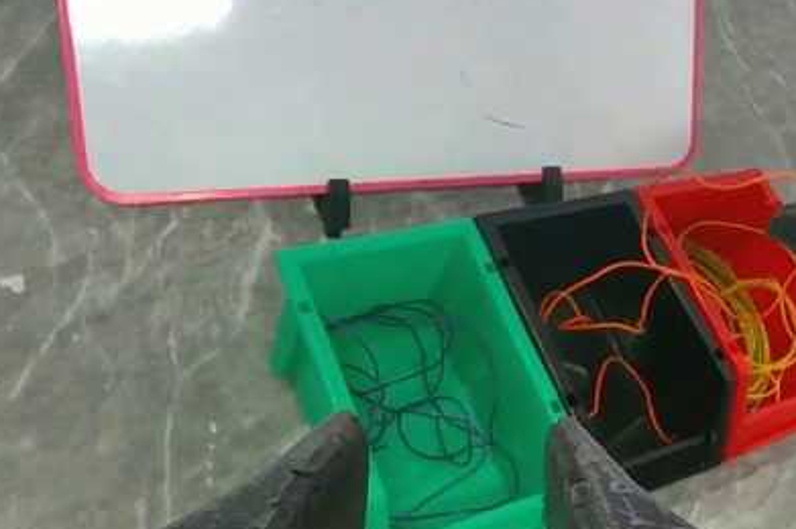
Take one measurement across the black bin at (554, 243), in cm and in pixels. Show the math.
Actual size: about 18.3 cm
Opposite edges: (557, 202), (691, 472)
Size in the image = sqrt((691 - 557)^2 + (472 - 202)^2) = 301 px
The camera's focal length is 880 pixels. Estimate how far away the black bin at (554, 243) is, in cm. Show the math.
Distance from the camera = focal length * actual size / size in the image = 880 * 18.3 / 301 = 53.5 cm
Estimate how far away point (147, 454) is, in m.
0.46
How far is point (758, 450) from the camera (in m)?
0.61
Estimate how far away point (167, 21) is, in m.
0.50
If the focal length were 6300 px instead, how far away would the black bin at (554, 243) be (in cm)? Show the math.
Distance from the camera = focal length * actual size / size in the image = 6300 * 18.3 / 301 = 383.0 cm
